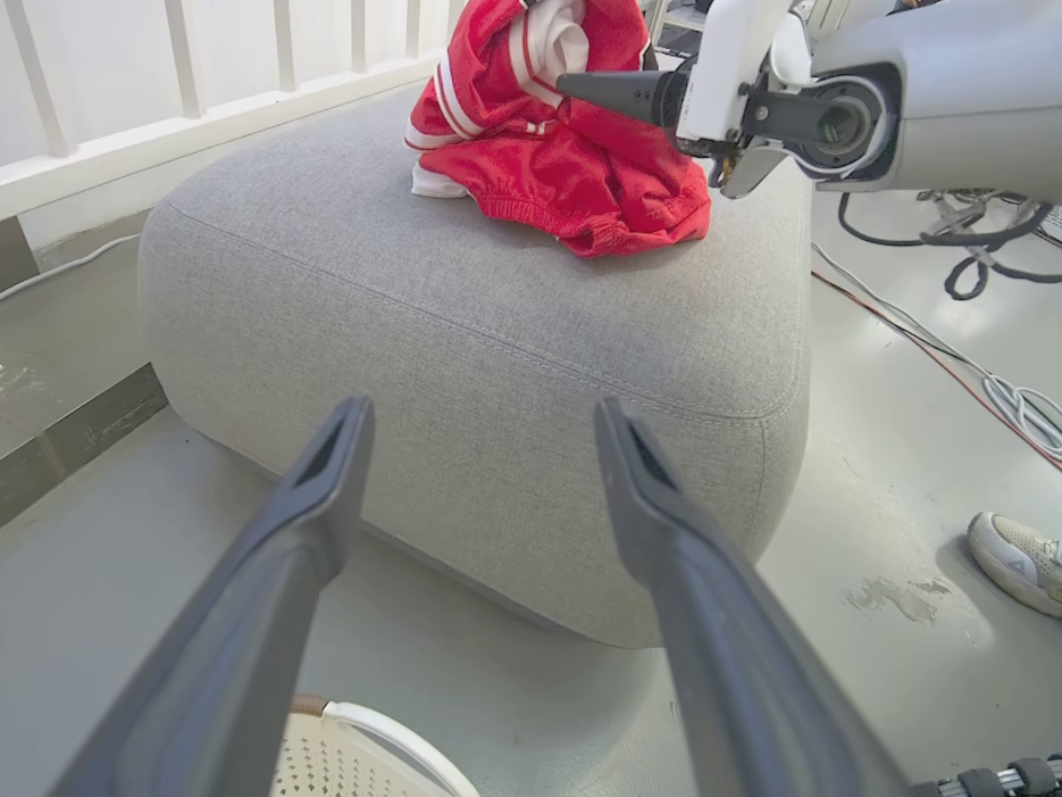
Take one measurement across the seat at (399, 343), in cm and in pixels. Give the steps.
True size ≈ 50.8 cm
Opposite edges: (139, 288), (807, 430)
Apparent size = √((807 - 139)² + (430 - 288)²) = 683 px
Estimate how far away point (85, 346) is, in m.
0.64
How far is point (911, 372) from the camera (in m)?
0.98
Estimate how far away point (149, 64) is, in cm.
85.2
